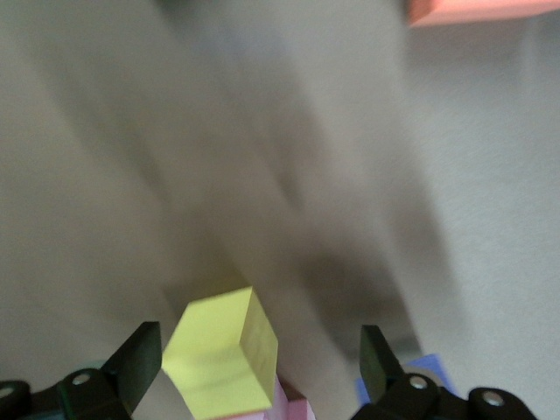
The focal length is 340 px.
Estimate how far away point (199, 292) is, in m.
0.280
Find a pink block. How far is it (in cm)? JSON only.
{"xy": [456, 13], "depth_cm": 15.7}
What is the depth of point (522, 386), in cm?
27.5
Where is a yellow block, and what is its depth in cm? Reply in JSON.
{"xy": [220, 353], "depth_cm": 21.7}
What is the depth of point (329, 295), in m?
0.264
